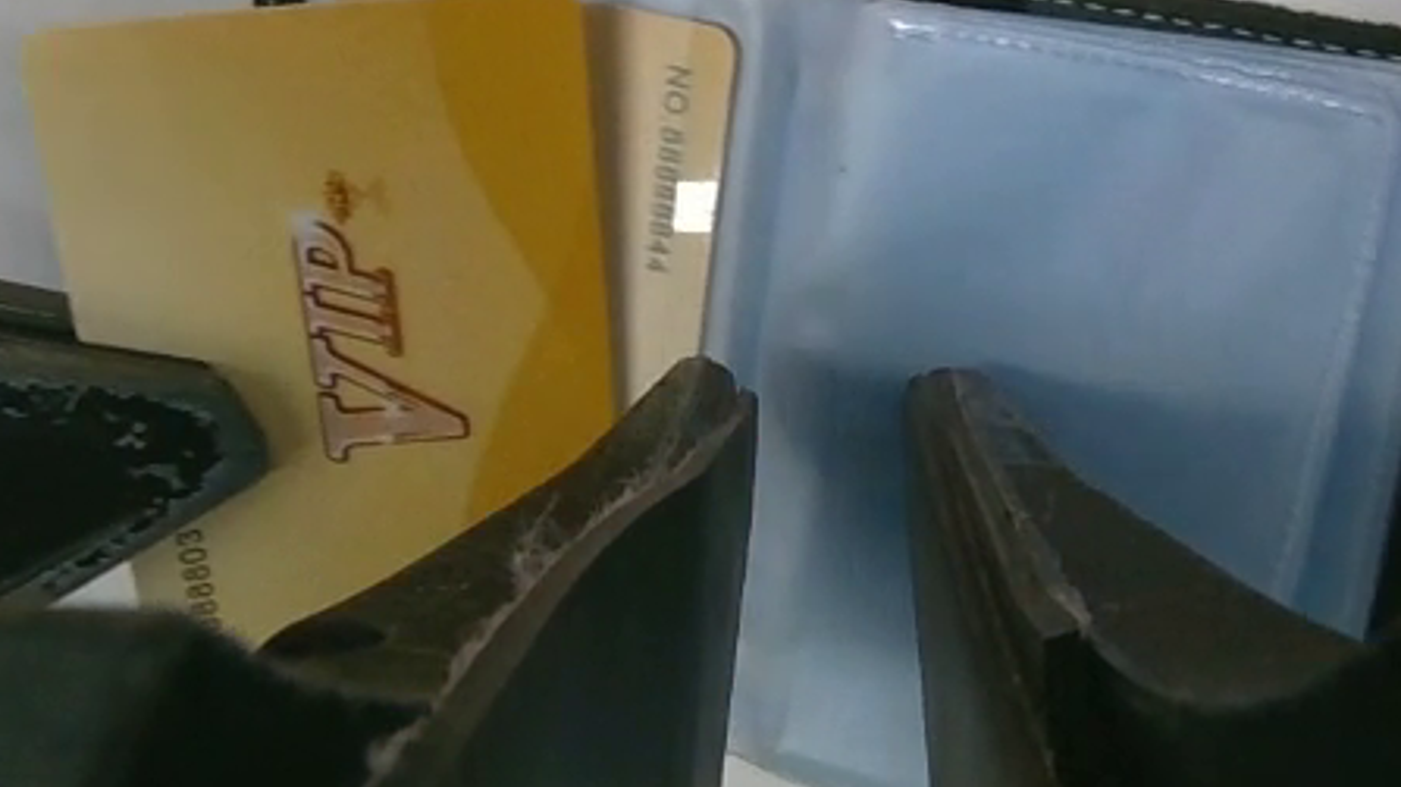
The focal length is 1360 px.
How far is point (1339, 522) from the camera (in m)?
0.139
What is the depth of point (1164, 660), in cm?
7.0
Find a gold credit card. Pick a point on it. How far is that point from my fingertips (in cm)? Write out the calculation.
Where the fingertips would meet: at (828, 396), depth ≈ 14.9 cm
Gold credit card: at (311, 158), depth ≈ 14.4 cm
Forward = object depth − fingertip depth = 14.4 − 14.9 = -0.5 cm
Right of the fingertips ≈ -5.5 cm
Down from the fingertips ≈ -2.6 cm
Distance = √(forward² + right² + down²) = √((-0.5)² + (-5.5)² + (-2.6)²) = 6.1 cm
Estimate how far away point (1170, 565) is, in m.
0.089
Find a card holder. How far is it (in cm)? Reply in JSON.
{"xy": [1217, 211], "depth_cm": 14.2}
